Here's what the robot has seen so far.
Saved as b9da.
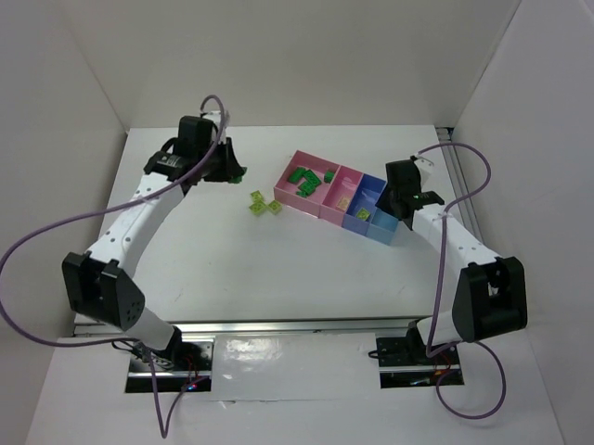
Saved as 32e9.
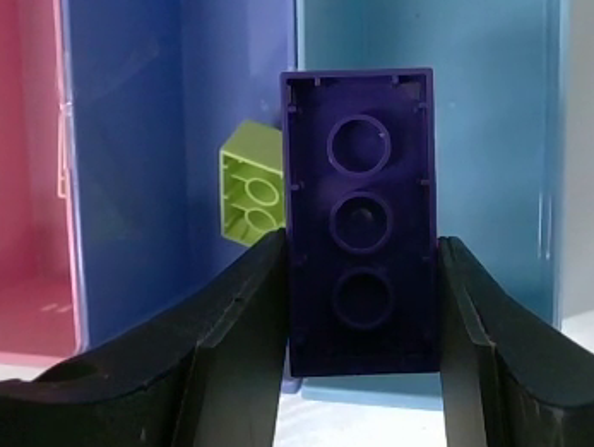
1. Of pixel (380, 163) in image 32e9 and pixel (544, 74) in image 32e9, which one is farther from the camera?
pixel (544, 74) in image 32e9
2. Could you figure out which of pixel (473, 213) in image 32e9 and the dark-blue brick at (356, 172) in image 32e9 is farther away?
pixel (473, 213) in image 32e9
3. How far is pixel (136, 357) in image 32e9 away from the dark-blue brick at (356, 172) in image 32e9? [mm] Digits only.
66
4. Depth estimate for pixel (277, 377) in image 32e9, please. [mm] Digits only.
130
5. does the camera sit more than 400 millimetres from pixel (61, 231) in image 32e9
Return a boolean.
false
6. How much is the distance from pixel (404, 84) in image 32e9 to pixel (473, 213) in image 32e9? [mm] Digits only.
123
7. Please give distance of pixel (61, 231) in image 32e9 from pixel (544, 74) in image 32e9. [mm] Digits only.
213
